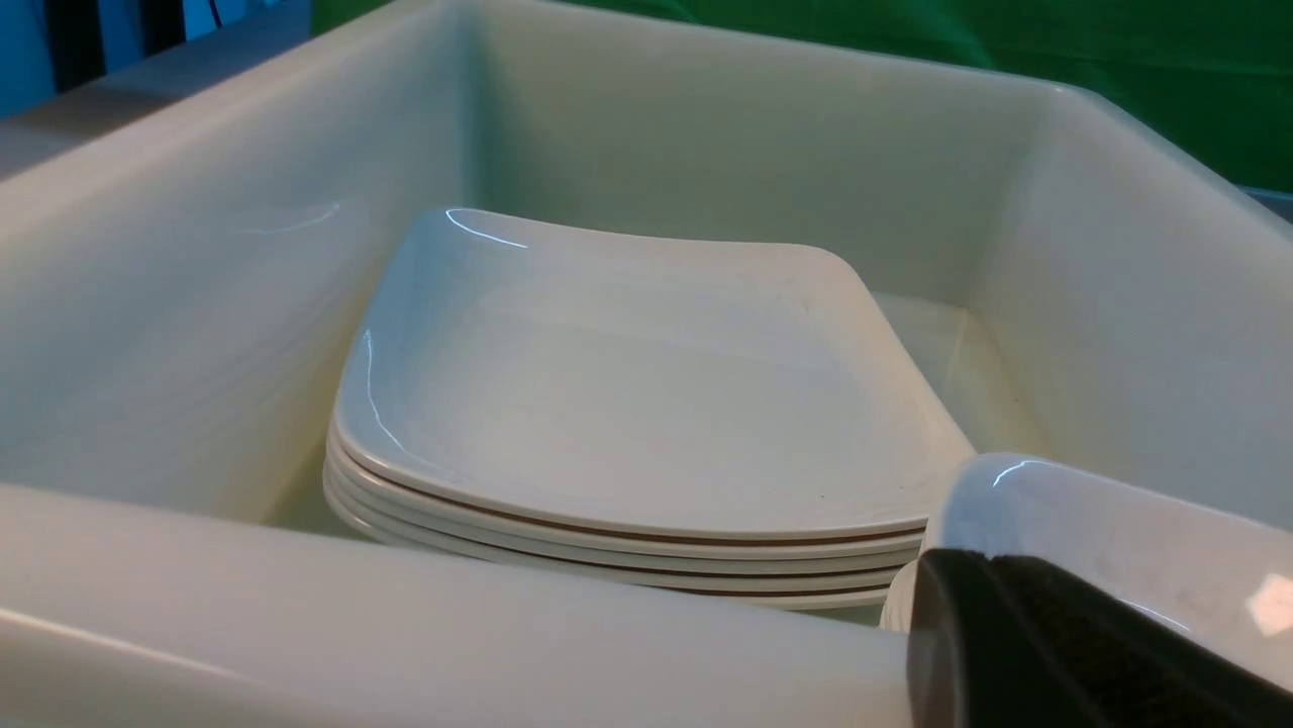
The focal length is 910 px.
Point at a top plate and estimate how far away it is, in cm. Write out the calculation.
Position in the image: (612, 382)
Endpoints: (352, 350), (947, 414)
Span in the image = sqrt((947 - 352)**2 + (414 - 350)**2) = 598 px
Actual span ~ 23.9 cm
Distance from the camera = focal length * actual span / span in the image = 910 * 23.9 / 598 = 36.4 cm
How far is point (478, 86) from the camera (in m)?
0.532
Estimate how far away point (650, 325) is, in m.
0.439
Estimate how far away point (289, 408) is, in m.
0.353
